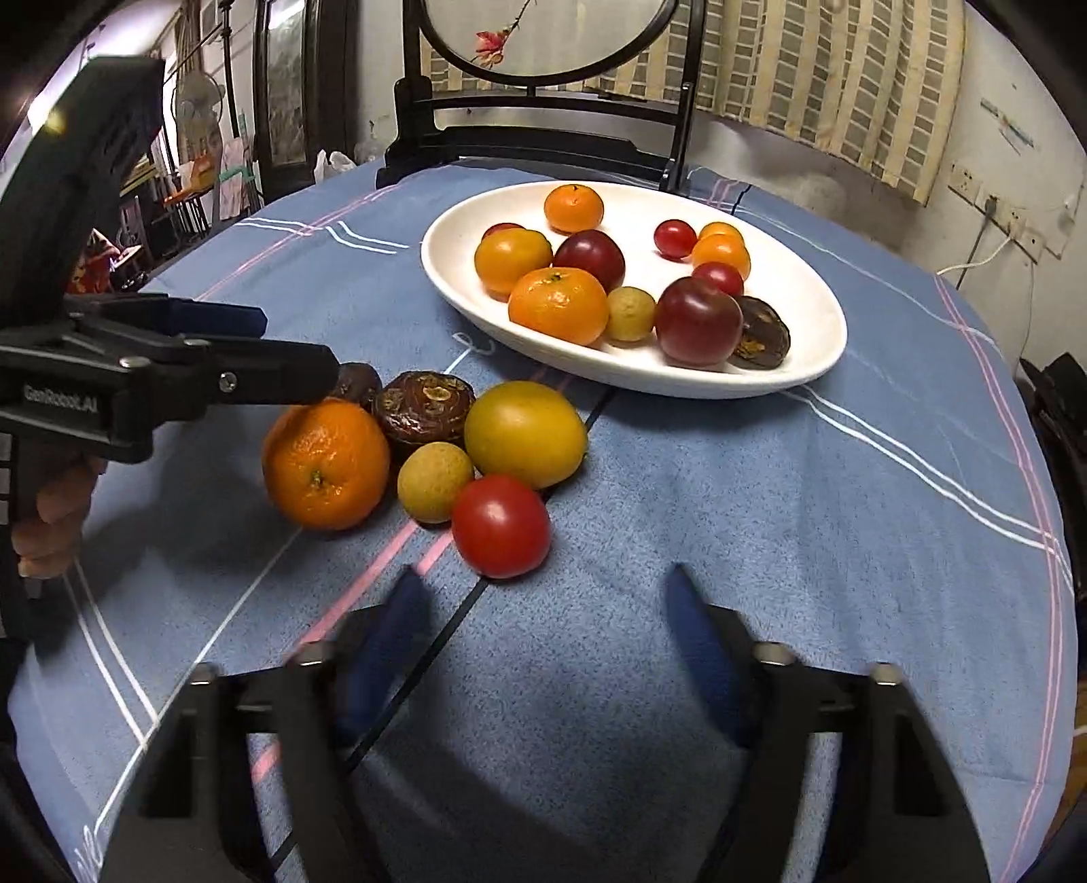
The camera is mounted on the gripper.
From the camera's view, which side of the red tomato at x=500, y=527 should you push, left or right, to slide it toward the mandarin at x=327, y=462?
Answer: right
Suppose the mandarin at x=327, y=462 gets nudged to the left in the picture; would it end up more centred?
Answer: no
